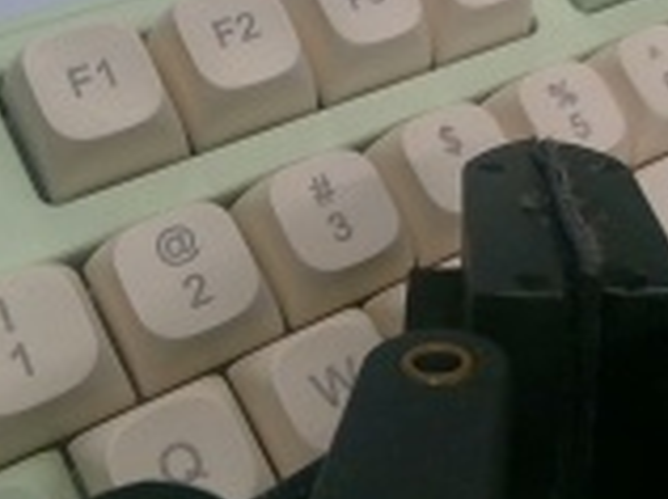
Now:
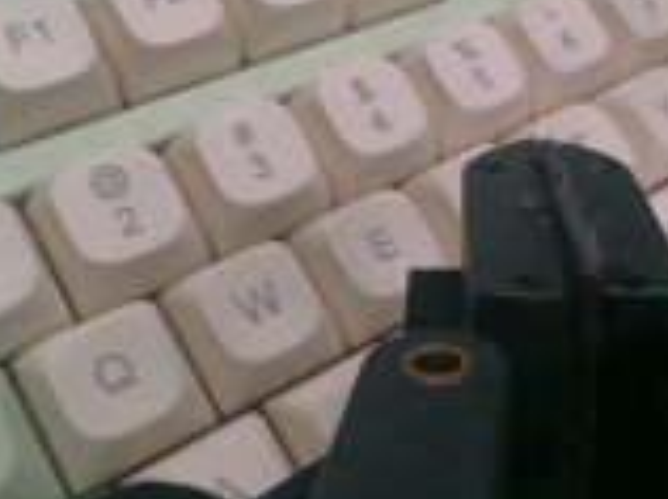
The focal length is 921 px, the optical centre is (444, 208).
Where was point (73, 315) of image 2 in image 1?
[137, 394]
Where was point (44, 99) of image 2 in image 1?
[107, 148]
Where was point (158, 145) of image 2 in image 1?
[228, 200]
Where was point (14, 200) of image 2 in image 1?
[73, 262]
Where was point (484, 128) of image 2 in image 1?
hidden
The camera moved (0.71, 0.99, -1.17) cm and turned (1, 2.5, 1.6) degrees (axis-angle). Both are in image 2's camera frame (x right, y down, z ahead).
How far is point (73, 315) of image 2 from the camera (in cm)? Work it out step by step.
Same point in image 1: (137, 394)
Lens distortion: small
With the camera's turn undone = (137, 394) rotated by (-1, -2.5, -1.6) degrees = (96, 423)
Shift in y = 423 − 315 = 108 px
Pixels from centre = 423 − 208 = 215 px
Depth = (focal length × move down − pixels from centre × move ahead) / shift = (921 × 0.99 − 215 × (-1.17)) / 108 = (911.79 − (-251.55)) / 108 = 1163.34 / 108 = 10.8 cm
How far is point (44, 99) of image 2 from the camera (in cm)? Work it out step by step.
Same point in image 1: (107, 148)
Lens distortion: small
With the camera's turn undone = (107, 148) rotated by (-1, -2.5, -1.6) degrees = (60, 173)
Shift in y = 173 − 99 = 74 px
Pixels from centre = 173 − 208 = -35 px
Depth = (focal length × move down − pixels from centre × move ahead) / shift = (921 × 0.99 − (-35) × (-1.17)) / 74 = (911.79 − 40.95) / 74 = 870.84 / 74 = 11.8 cm
